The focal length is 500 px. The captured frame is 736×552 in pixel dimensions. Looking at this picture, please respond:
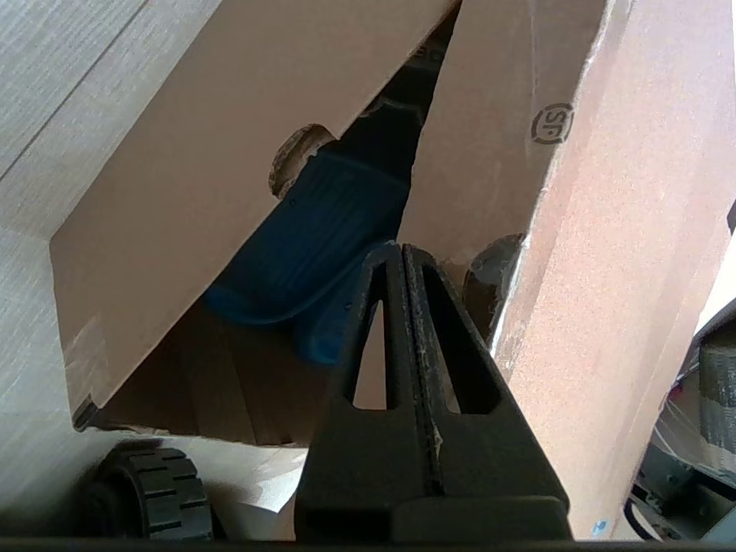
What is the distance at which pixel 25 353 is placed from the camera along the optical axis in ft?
0.996

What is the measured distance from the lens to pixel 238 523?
0.535 metres

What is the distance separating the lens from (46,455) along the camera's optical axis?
38.1 cm

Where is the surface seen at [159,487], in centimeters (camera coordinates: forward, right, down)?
(39.1, -16.8, 17.0)

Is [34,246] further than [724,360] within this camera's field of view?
No

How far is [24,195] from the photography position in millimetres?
239

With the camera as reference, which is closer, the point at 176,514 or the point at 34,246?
the point at 34,246

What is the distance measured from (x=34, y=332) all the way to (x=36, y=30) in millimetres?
181

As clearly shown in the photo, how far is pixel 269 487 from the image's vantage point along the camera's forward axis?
2.071 ft

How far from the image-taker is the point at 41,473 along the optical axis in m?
0.394

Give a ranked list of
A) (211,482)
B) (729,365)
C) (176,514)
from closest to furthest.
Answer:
(176,514) → (211,482) → (729,365)

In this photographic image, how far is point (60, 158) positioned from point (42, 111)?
25mm

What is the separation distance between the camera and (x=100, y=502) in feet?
1.341

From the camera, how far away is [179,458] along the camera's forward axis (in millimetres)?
426

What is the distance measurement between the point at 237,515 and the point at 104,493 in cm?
18.1

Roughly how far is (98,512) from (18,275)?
0.255 meters

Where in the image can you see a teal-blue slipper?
(312, 244)

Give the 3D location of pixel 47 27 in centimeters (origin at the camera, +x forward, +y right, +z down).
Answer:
(19.7, -12.9, -10.0)
